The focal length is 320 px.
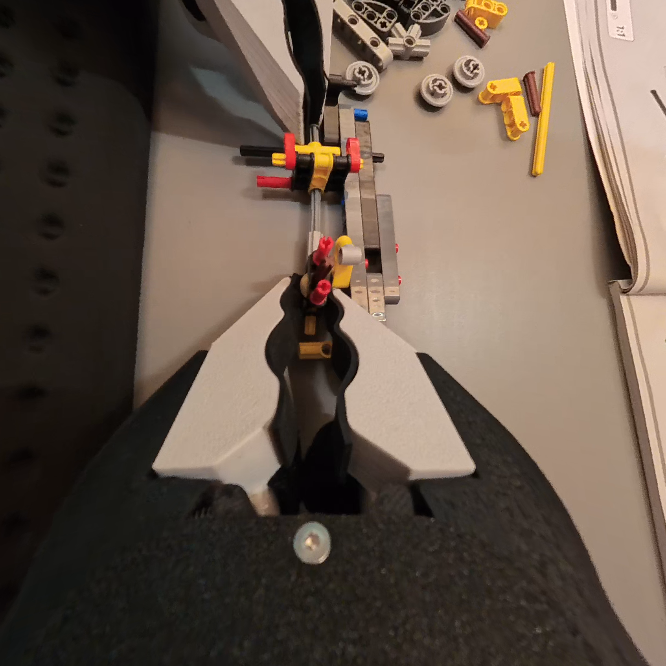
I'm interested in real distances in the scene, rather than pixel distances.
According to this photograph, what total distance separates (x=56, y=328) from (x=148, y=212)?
0.064m

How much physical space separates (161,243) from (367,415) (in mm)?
125

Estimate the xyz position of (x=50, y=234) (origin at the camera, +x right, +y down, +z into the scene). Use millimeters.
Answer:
(-108, -38, 114)

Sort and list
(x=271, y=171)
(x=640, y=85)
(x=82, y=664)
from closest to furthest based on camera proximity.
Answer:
(x=82, y=664) → (x=271, y=171) → (x=640, y=85)

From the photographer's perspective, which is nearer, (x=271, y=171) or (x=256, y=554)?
(x=256, y=554)

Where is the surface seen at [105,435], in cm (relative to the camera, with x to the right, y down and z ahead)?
(-8.9, 3.9, 11.9)

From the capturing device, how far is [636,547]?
0.173 m

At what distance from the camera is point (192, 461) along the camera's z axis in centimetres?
6.5

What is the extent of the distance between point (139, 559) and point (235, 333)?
64 millimetres

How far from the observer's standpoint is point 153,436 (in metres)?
0.069

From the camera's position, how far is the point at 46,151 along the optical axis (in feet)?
0.381

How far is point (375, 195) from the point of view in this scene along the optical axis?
6.08 inches

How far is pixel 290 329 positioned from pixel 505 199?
149 millimetres

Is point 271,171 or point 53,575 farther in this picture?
point 271,171

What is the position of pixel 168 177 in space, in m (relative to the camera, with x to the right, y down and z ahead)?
(-0.079, -0.074, 0.144)

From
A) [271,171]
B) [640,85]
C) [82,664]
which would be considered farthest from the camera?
[640,85]

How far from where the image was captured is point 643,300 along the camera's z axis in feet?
0.601

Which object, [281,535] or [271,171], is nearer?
[281,535]

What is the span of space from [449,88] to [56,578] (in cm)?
23.8

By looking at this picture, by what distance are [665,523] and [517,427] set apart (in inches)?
3.54

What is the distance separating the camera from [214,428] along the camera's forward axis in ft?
0.235

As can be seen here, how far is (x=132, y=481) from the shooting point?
61 mm

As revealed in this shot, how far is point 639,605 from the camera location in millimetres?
170
